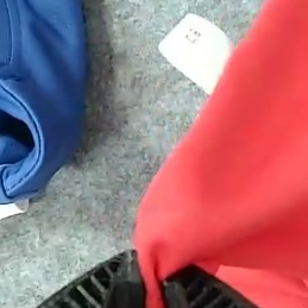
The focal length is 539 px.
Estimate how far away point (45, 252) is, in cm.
22.4
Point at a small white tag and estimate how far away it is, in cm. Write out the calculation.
Location: (198, 45)
Endpoints: (181, 72), (218, 27)
Apparent size = √((218 − 181)² + (72 − 27)²) = 58 px
Actual size ≈ 2.2 cm
Depth = focal length × actual size ÷ apparent size = 539 × 2.2 ÷ 58 = 20.4 cm
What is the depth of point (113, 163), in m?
0.22
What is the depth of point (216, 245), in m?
0.13
